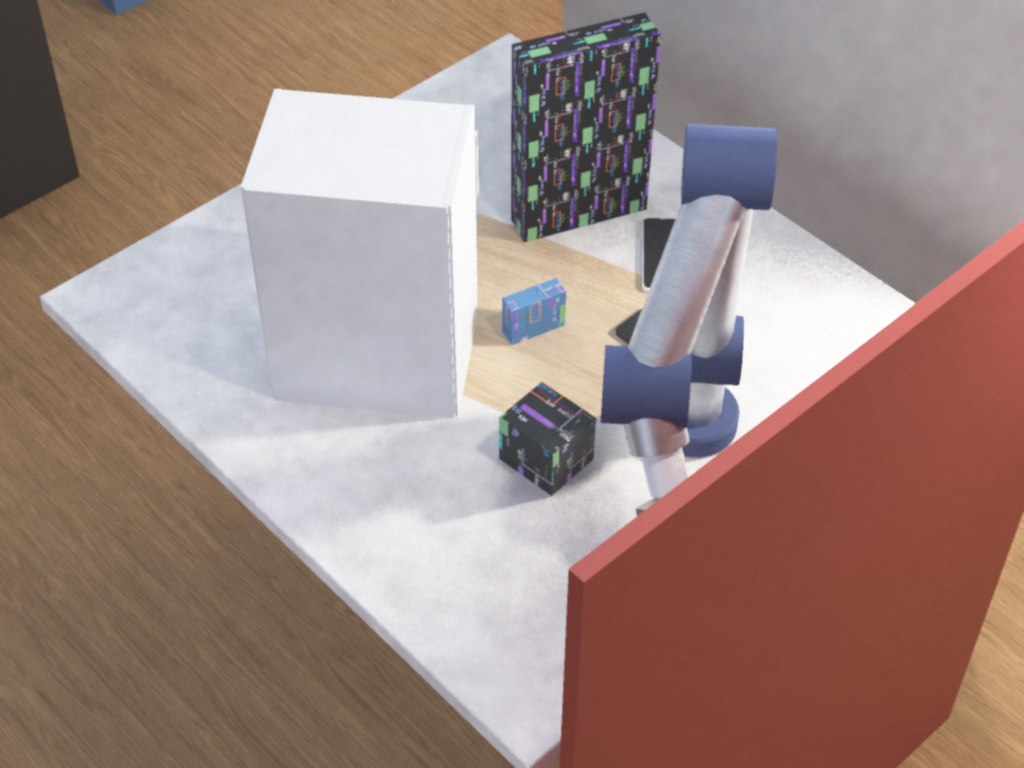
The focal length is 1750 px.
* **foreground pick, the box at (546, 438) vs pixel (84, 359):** The box at (546, 438).
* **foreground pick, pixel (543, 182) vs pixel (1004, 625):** Pixel (543, 182).
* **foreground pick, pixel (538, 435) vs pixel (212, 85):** Pixel (538, 435).
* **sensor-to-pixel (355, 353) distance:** 218 cm.
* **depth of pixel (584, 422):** 214 cm.
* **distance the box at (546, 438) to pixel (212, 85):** 212 cm.
